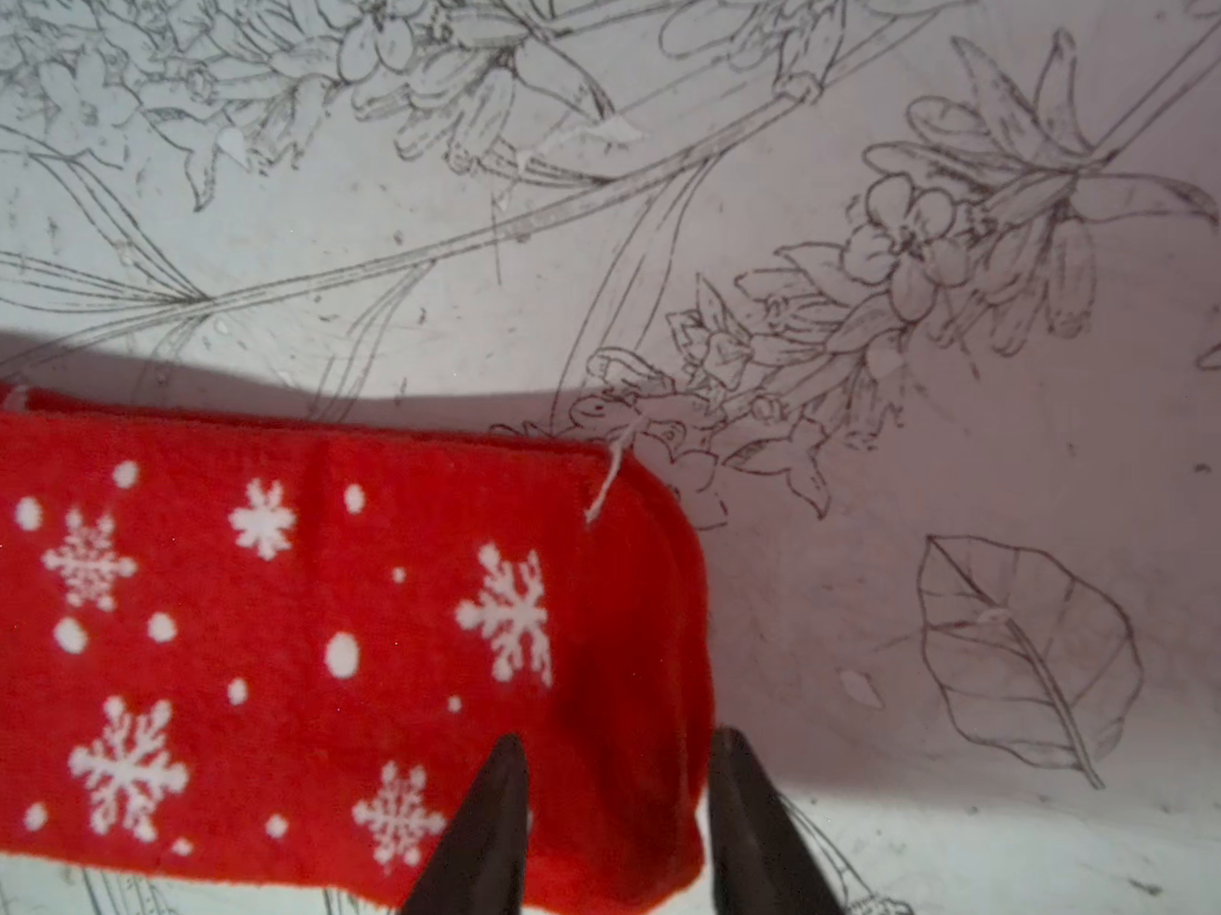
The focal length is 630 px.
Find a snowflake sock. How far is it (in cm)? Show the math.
Pixel: (163, 643)
Edges: (192, 876), (241, 419)
Size in the image = sqrt((241 - 192)**2 + (876 - 419)**2) = 460 px
True size ~ 7.8 cm
Depth = focal length * true size / size in the image = 630 * 7.8 / 460 = 10.7 cm
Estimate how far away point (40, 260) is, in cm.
12.7
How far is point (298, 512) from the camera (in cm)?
10.7
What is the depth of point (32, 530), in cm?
10.9
